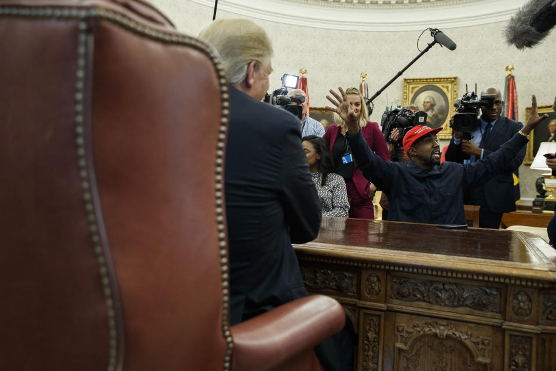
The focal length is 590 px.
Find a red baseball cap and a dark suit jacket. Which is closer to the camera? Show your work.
Red baseball cap: pixel (417, 135), depth ≈ 363.7 cm
Dark suit jacket: pixel (266, 206), depth ≈ 203.0 cm
Depths: 203.0 < 363.7
Closer to the camera: dark suit jacket
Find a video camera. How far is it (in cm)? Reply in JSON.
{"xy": [469, 113], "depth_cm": 379.9}
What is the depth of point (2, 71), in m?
1.54
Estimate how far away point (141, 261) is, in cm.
157.8
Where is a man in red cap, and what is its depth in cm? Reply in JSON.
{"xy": [427, 171], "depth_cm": 358.7}
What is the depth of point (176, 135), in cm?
161.3
